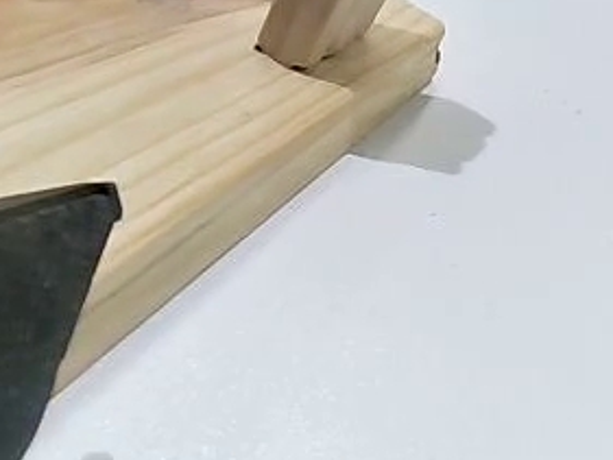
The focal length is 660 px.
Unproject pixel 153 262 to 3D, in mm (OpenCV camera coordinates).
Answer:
(-33, 7, 162)

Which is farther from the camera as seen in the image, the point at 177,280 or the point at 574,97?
the point at 574,97

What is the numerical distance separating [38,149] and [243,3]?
8.5cm

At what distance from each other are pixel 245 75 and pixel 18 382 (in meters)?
0.12

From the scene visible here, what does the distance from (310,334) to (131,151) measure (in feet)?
0.21

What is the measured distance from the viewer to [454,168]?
0.746ft

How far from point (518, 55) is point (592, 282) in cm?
12.3

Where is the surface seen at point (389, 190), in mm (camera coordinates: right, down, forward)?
(27, -13, 216)

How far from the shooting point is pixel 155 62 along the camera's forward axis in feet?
0.63

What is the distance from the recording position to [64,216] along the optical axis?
91mm

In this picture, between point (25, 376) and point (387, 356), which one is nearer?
point (25, 376)

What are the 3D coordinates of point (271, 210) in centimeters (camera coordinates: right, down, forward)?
(-1.0, -0.6, 19.9)

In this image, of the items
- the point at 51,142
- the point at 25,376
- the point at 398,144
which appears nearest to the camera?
the point at 25,376

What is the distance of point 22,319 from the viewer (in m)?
0.09

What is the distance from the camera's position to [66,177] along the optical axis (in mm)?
164

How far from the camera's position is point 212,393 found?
166 mm

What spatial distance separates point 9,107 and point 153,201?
0.144ft

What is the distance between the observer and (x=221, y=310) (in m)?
0.18

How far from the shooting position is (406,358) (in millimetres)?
177

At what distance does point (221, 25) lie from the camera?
209 mm

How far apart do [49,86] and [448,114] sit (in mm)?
134

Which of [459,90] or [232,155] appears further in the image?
[459,90]

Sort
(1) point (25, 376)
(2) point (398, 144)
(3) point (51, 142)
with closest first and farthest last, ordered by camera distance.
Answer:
(1) point (25, 376) → (3) point (51, 142) → (2) point (398, 144)
